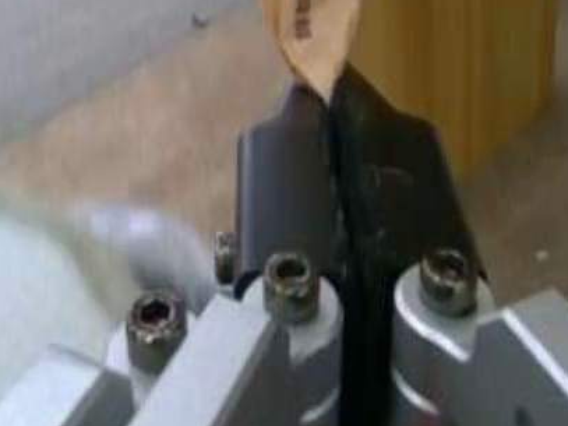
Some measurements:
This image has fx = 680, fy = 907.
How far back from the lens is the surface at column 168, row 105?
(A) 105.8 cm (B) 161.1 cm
(A) 105.8 cm
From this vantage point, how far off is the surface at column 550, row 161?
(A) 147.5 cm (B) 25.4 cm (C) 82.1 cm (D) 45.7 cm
(C) 82.1 cm
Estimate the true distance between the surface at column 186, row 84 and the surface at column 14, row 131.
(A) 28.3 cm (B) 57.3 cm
(A) 28.3 cm
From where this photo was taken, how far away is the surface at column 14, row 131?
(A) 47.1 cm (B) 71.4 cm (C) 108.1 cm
(C) 108.1 cm
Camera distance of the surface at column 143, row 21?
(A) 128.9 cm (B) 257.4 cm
(A) 128.9 cm
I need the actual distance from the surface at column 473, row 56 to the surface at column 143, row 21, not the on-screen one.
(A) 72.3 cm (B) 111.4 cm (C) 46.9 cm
(A) 72.3 cm
